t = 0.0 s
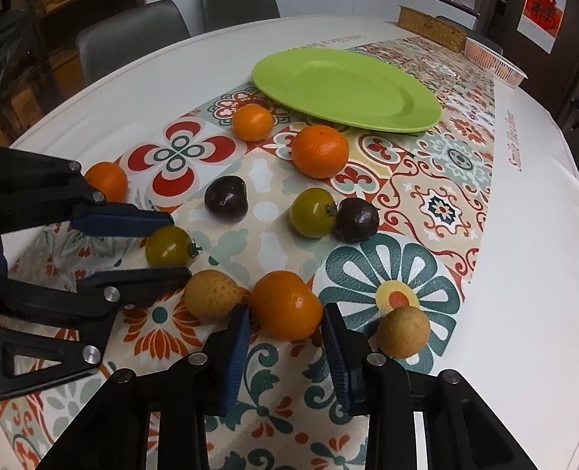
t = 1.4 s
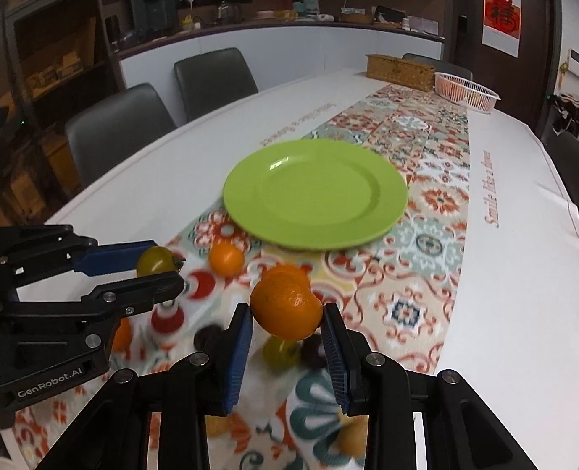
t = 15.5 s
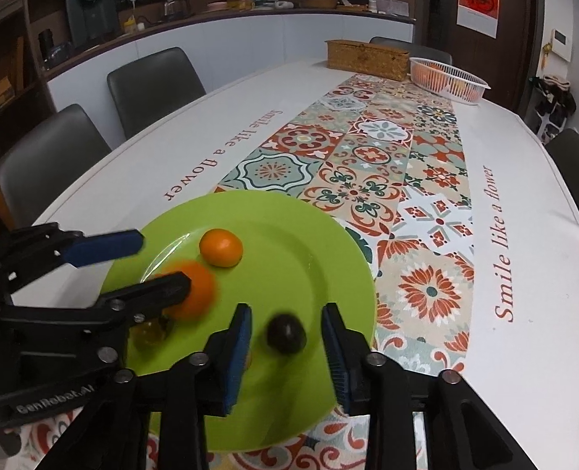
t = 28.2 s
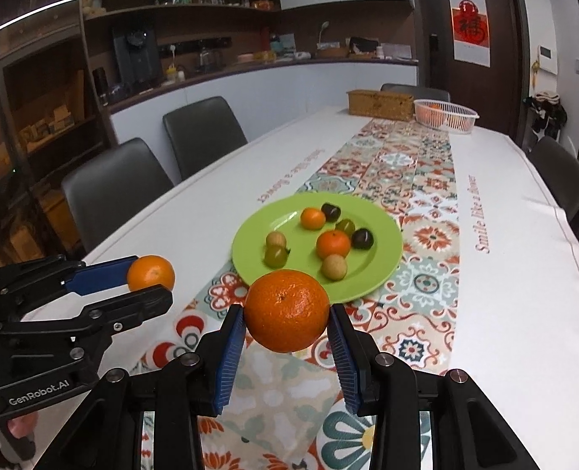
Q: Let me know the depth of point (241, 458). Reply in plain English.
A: The camera sees point (241, 458) at a depth of 5.8 in.
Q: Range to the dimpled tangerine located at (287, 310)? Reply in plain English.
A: Along the camera's viewing axis, the dimpled tangerine located at (287, 310) is 4.2 in out.
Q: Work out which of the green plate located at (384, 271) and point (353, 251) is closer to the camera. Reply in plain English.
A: Checking the green plate located at (384, 271) against point (353, 251), the one with less depth is the green plate located at (384, 271).
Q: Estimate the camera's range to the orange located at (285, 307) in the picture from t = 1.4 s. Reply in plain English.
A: Measured from the camera, the orange located at (285, 307) in the picture from t = 1.4 s is 4.2 in away.
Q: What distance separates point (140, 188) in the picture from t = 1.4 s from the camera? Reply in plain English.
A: From the lens, point (140, 188) in the picture from t = 1.4 s is about 14.3 in away.
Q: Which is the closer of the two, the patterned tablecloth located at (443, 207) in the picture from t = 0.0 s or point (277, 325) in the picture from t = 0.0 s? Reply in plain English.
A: Measured from the camera, the closer of the patterned tablecloth located at (443, 207) in the picture from t = 0.0 s and point (277, 325) in the picture from t = 0.0 s is point (277, 325) in the picture from t = 0.0 s.
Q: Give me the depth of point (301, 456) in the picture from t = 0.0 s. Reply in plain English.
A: Relative to the camera, point (301, 456) in the picture from t = 0.0 s sits at a depth of 3.6 in.
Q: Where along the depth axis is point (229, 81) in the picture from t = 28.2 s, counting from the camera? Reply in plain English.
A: Looking through the camera, point (229, 81) in the picture from t = 28.2 s is about 47.5 in away.
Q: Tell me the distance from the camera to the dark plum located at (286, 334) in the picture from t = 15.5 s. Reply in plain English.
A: The camera depth at the dark plum located at (286, 334) in the picture from t = 15.5 s is 5.4 in.
